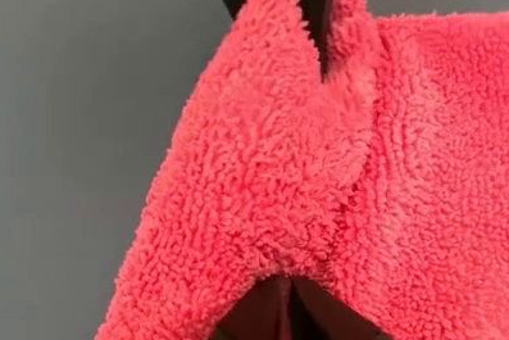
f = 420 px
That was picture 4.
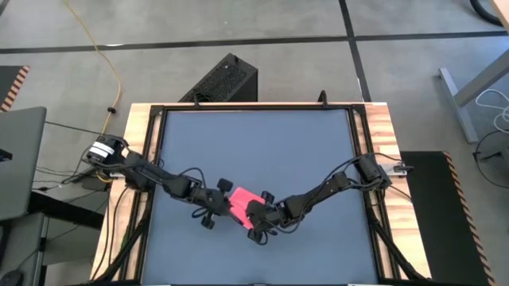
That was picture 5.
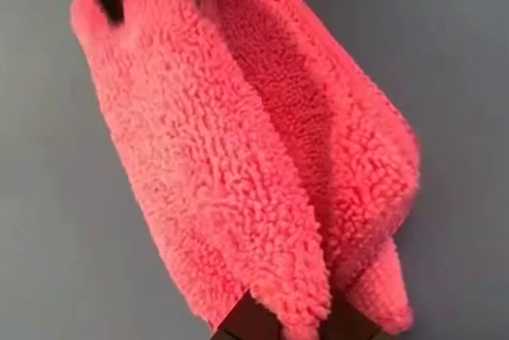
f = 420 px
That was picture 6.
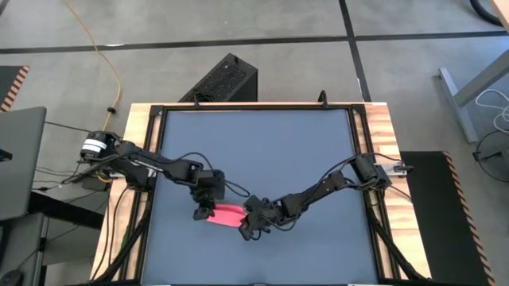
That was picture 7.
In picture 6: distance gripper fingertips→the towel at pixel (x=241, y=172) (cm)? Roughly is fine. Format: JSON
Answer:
{"result_cm": 3}
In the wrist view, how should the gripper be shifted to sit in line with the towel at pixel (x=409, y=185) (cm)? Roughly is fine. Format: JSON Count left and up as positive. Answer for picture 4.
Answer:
{"left_cm": -4, "up_cm": 2}
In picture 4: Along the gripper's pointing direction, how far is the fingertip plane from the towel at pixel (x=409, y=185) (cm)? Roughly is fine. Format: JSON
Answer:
{"result_cm": 2}
